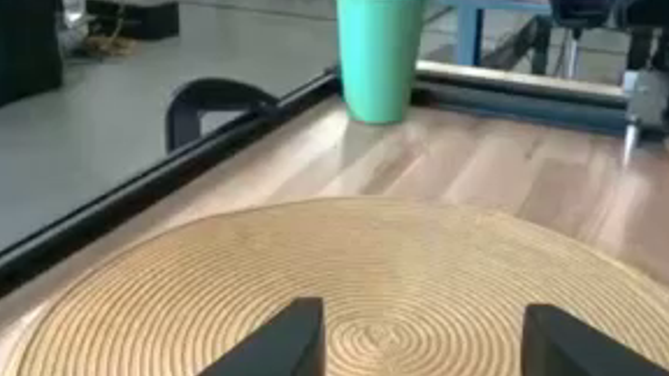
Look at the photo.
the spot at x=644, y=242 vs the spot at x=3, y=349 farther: the spot at x=644, y=242
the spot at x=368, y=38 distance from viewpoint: 27.9 in
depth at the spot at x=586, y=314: 16.8 in
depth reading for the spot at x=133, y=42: 175.6 in
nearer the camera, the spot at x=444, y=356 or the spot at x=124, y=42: the spot at x=444, y=356
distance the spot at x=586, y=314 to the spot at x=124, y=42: 170.7 in
